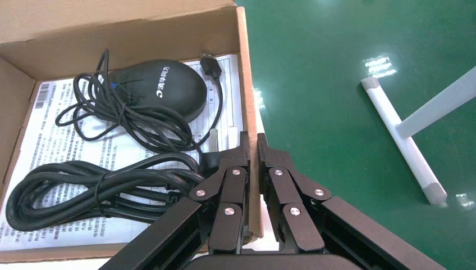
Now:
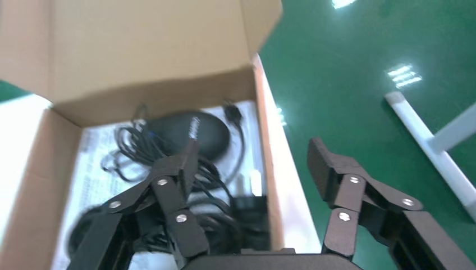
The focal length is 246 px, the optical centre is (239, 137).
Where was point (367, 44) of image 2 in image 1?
[349, 28]
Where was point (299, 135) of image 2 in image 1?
[275, 114]
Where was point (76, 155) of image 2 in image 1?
[30, 112]
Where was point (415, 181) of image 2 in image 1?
[381, 164]
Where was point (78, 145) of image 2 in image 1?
[33, 101]
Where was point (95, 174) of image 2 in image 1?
[50, 132]
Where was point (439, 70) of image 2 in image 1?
[413, 60]
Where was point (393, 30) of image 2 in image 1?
[374, 16]
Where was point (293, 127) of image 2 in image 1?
[270, 106]
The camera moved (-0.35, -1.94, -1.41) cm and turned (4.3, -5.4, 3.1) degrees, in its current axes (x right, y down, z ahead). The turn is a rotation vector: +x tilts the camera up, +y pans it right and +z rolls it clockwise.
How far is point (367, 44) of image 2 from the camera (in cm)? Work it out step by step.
Match in image 1: (349, 28)
Lens distortion: small
With the camera's turn undone = (349, 28) rotated by (-4.3, 5.4, -3.1) degrees = (368, 39)
Shift in y = 39 − 44 = -5 px, too small to triangulate
Estimated depth ≈ 103.3 cm
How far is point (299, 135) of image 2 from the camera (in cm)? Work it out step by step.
Match in image 1: (275, 114)
Lens distortion: small
With the camera's turn undone = (275, 114) rotated by (-4.3, 5.4, -3.1) degrees = (298, 130)
Shift in y = 130 − 135 = -5 px, too small to triangulate
Estimated depth ≈ 92.6 cm
